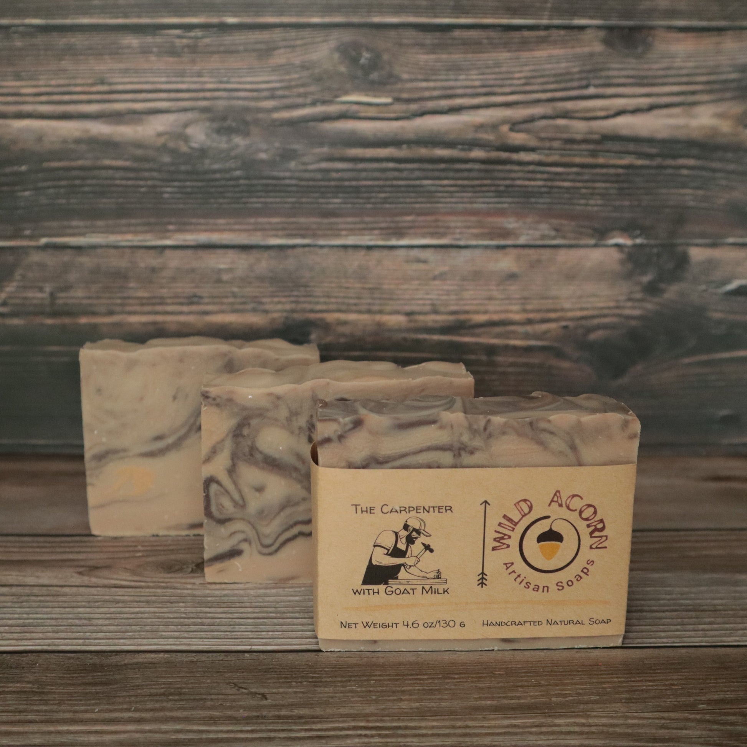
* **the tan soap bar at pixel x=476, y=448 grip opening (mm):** 86
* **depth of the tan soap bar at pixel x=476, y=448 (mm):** 348
